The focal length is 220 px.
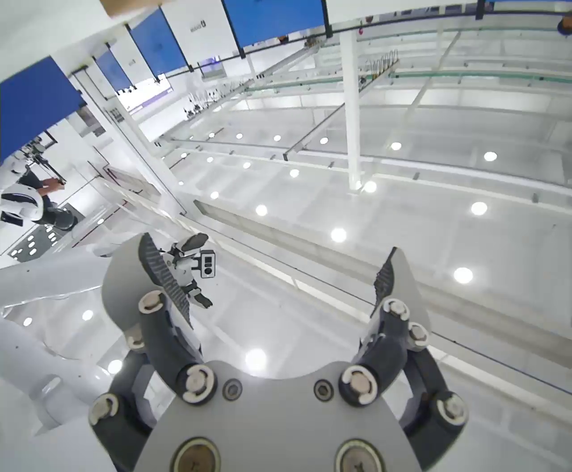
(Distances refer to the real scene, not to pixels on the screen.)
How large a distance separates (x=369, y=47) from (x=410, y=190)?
4.07 meters

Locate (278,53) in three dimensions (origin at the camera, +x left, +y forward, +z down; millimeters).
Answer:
(5, 6752, -6165)

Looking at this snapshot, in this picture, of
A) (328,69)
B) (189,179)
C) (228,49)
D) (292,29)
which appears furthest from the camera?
(189,179)

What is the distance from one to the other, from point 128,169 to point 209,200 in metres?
3.39

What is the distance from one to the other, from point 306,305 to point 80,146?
317.50 inches

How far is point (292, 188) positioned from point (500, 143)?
459.2 centimetres

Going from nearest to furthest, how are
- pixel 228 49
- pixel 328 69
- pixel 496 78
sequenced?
pixel 228 49 → pixel 496 78 → pixel 328 69

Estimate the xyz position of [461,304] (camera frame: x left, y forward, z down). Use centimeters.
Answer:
(-356.6, 397.8, 122.1)

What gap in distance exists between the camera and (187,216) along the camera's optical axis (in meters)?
7.38

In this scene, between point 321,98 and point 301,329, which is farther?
point 321,98

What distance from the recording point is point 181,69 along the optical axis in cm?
420.8

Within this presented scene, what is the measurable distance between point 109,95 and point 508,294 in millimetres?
9913

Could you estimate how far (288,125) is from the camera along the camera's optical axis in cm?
607.8

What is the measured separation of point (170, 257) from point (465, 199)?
5.55 m

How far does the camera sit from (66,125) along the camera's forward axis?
18.121 ft

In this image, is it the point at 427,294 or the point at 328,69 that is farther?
the point at 328,69

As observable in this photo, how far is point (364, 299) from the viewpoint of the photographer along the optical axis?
4.80 metres

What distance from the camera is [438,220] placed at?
4307 mm

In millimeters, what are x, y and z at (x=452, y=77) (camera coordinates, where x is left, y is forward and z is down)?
(-4078, 4599, -3825)

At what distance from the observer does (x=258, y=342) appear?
5.06m

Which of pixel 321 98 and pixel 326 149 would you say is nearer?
pixel 326 149

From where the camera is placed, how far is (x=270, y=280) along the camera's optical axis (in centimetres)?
590.9

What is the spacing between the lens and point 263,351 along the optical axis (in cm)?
491.9
